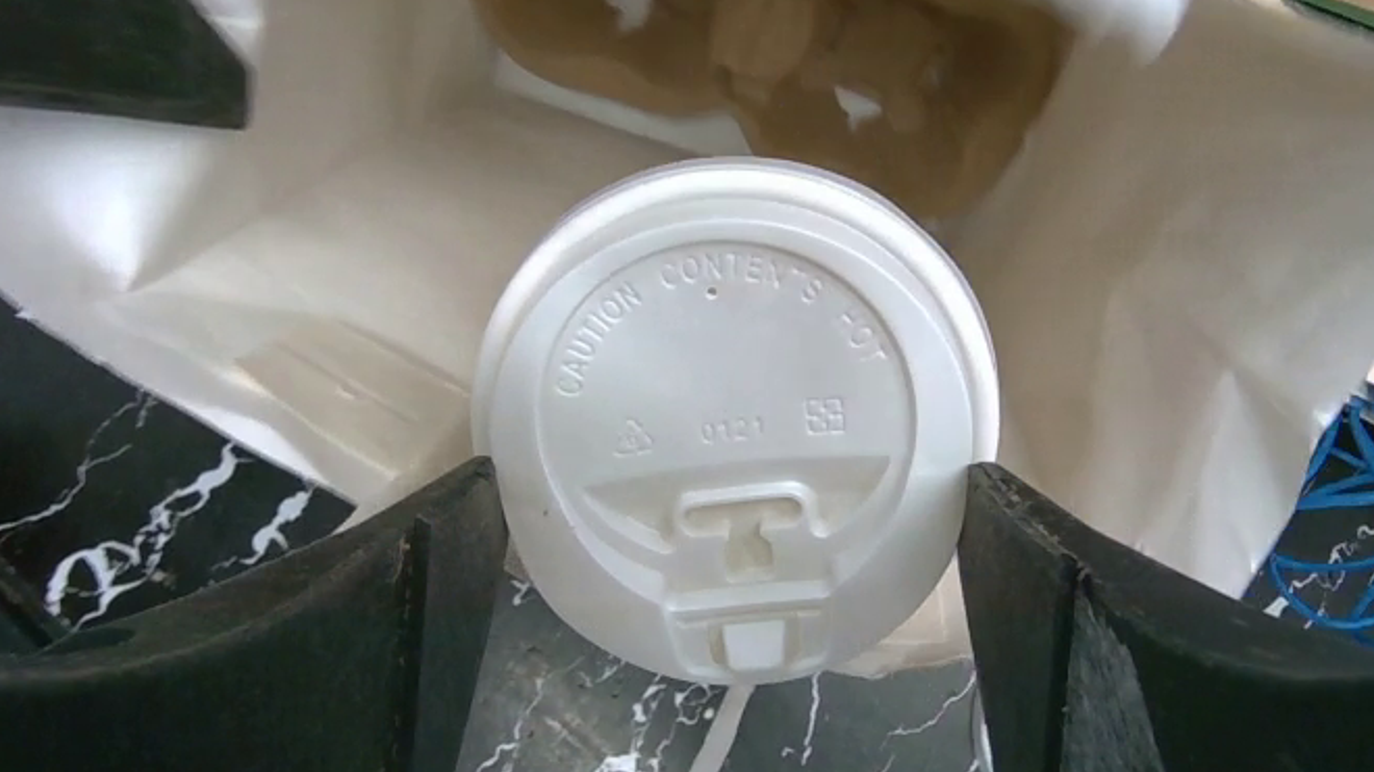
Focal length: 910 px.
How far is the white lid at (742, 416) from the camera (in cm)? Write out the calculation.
True span ≈ 7.8 cm
Edges: (505, 507), (983, 325)
Span in the image = √((983 − 505)² + (507 − 325)²) = 511 px
Distance from the camera = focal length × true span / span in the image = 910 × 7.8 / 511 = 13.9 cm
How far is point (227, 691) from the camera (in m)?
0.069
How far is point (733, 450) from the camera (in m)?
0.138
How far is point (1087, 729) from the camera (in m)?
0.088
